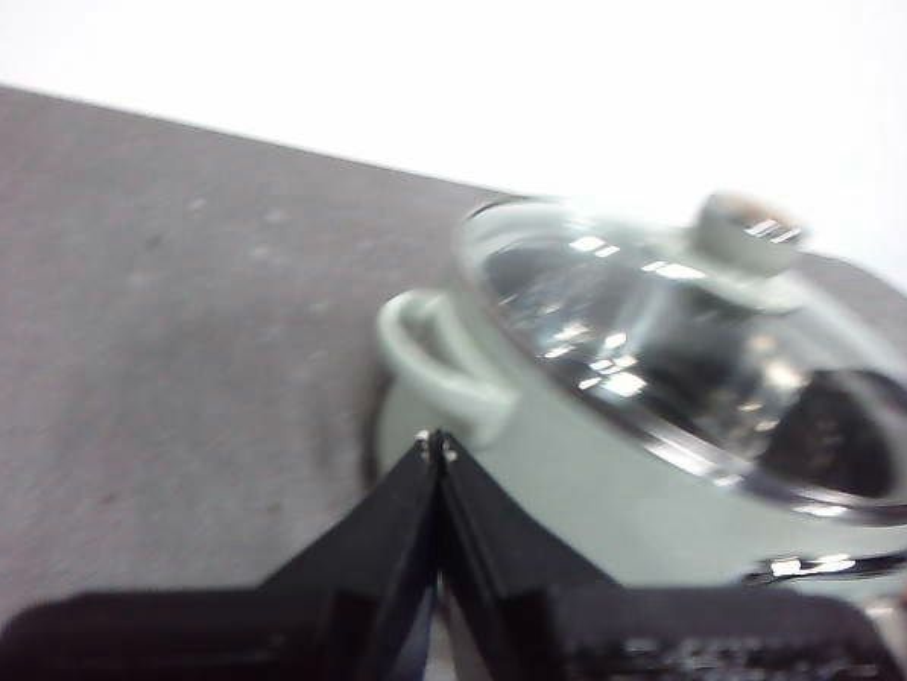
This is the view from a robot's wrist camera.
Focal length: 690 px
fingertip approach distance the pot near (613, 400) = 9.6 centimeters
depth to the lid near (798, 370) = 37.9 centimeters
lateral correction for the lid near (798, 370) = Right
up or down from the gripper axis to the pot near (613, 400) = Down
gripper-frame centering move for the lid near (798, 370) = Right by 19.7 centimeters; down by 8.8 centimeters
